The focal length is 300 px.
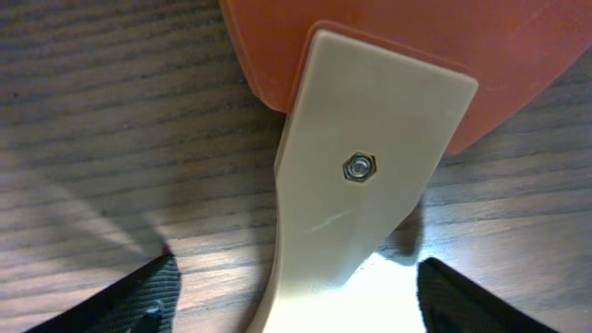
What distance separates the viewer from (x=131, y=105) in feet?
0.240

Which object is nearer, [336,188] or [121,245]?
[336,188]

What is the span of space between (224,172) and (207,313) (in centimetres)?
5.6

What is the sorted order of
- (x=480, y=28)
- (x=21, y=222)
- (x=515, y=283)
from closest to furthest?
(x=480, y=28), (x=21, y=222), (x=515, y=283)

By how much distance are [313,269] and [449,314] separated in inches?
1.42

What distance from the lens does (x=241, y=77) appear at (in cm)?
7.1

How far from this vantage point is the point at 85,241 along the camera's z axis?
89 millimetres

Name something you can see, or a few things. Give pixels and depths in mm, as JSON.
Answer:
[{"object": "orange scraper", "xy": [489, 55], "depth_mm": 61}]

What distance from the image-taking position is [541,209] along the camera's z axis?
9.4 centimetres

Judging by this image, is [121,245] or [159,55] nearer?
[159,55]

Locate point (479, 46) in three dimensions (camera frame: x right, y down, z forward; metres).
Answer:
(0.036, -0.024, 0.060)

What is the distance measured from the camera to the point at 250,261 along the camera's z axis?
9.6cm

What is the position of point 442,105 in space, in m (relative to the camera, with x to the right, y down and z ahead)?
(0.029, -0.012, 0.060)

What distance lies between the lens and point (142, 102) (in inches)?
2.88

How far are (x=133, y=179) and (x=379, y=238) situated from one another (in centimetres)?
6.7

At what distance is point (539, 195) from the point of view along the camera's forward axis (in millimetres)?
92

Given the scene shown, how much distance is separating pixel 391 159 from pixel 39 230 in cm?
10.1

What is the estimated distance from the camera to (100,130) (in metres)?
0.075
